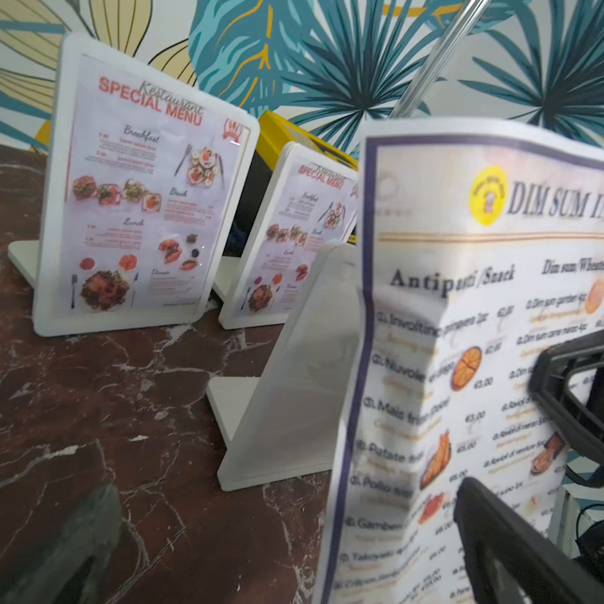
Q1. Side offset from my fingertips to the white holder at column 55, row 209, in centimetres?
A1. left: 17.4 cm

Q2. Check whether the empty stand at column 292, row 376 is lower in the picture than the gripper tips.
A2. no

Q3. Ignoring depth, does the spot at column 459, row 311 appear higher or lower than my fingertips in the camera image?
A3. higher

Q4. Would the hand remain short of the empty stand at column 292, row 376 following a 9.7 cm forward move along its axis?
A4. yes

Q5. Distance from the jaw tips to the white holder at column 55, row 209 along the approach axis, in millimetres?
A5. 192 mm

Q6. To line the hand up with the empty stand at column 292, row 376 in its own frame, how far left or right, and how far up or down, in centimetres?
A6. right: 0.4 cm and down: 7.9 cm

